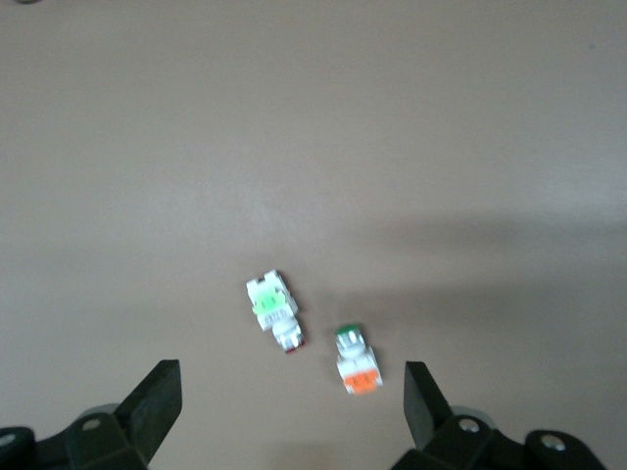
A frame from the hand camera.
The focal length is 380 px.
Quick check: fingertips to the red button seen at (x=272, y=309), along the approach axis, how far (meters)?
About 0.226 m.
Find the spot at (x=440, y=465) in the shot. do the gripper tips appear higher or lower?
Higher.
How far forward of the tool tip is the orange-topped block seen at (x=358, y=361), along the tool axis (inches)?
About 8.3 in.
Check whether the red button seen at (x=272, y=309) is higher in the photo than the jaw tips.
Yes.
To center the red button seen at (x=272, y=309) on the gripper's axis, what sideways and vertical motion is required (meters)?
Left by 0.035 m and down by 0.031 m.
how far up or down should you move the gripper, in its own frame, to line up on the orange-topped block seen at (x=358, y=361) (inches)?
Down by 3.2 in.
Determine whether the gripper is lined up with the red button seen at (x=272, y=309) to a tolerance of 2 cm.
No.
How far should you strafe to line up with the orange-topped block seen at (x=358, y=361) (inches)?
Right by 2.0 in.
